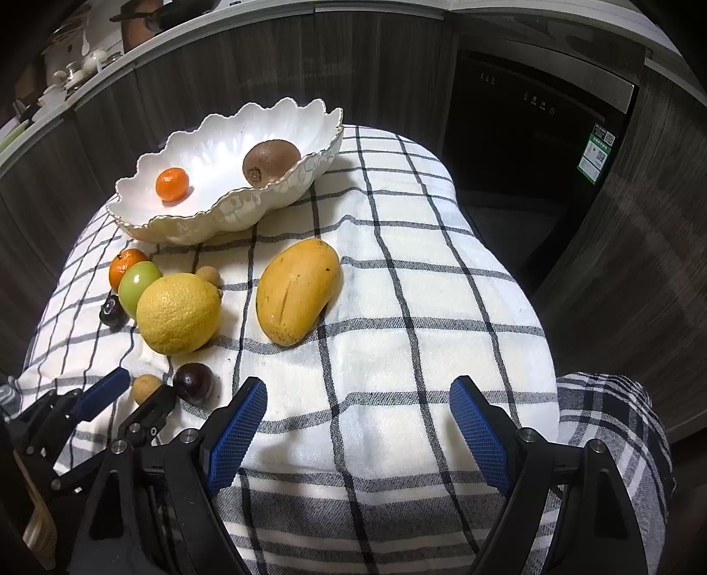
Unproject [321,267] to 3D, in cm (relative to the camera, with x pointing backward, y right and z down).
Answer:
(-17.2, -2.3, -2.4)

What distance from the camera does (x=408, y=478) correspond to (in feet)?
0.42

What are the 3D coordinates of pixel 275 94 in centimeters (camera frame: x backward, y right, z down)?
(-61.6, -24.6, -63.5)

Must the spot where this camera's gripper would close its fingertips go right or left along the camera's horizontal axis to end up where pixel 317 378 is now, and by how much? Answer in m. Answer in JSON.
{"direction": "left", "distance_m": 0.026}

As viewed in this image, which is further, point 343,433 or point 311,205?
point 311,205

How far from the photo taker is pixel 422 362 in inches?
6.64

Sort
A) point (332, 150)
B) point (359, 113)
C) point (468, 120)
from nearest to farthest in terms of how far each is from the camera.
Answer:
point (332, 150), point (468, 120), point (359, 113)

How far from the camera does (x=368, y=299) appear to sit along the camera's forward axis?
0.20 meters

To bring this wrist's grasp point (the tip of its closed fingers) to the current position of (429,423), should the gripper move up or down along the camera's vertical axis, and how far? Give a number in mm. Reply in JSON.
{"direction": "down", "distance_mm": 33}

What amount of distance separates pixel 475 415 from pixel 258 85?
918mm

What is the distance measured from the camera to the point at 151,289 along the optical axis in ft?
0.46

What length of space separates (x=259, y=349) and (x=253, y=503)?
3.96 inches

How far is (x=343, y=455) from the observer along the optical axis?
134mm

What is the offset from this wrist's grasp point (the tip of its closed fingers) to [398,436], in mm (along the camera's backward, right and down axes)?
(-13, 22, 38)

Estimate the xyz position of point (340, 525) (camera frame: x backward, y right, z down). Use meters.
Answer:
(-0.112, -0.009, 0.119)

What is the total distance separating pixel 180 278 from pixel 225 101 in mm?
818

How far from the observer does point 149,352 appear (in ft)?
0.55

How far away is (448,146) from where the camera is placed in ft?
2.36

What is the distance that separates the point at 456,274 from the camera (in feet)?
0.69

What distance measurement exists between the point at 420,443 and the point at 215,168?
1.328ft

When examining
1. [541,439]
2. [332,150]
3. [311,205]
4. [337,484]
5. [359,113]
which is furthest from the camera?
[359,113]

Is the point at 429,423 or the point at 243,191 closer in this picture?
the point at 429,423

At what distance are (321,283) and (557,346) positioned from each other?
45.0 cm

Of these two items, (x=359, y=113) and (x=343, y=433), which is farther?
(x=359, y=113)

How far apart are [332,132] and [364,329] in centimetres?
22.2

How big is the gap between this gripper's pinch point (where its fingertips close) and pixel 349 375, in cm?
3.6

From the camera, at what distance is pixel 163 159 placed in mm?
274
